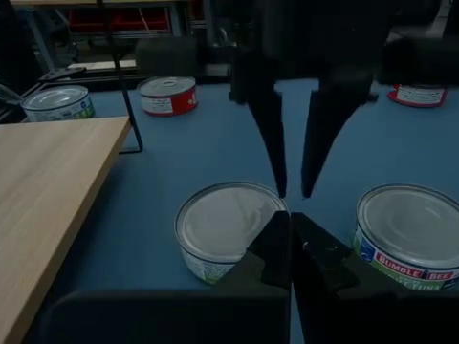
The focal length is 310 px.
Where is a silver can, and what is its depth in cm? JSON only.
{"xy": [224, 215], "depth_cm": 23.1}
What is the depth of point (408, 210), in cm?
24.0
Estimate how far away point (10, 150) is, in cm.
29.9
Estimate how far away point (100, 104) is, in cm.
48.9
